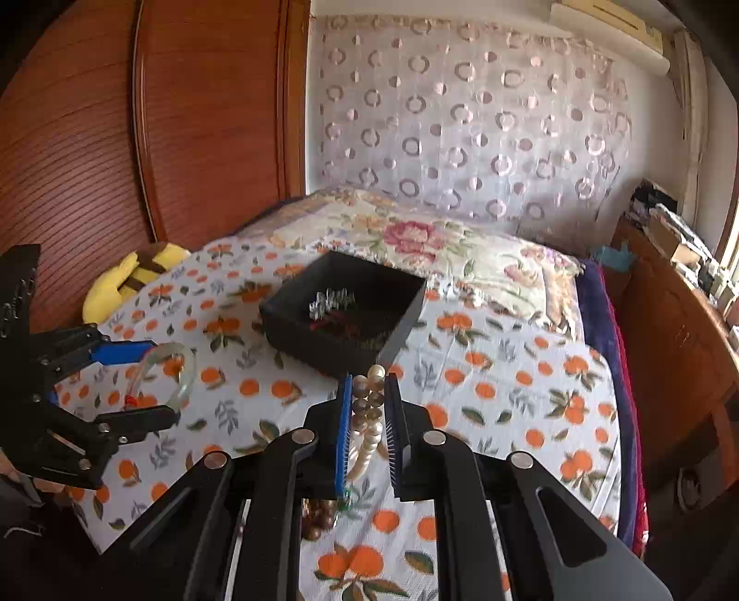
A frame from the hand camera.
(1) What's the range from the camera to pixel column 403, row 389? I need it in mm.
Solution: 258 millimetres
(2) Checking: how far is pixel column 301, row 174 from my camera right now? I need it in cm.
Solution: 215.7 centimetres
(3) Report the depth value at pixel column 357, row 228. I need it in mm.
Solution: 1137 millimetres
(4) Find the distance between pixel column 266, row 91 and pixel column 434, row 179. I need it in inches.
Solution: 52.1 inches
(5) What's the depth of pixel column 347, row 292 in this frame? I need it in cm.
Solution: 34.8 centimetres
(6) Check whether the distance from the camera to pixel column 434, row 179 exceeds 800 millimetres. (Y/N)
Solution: Y
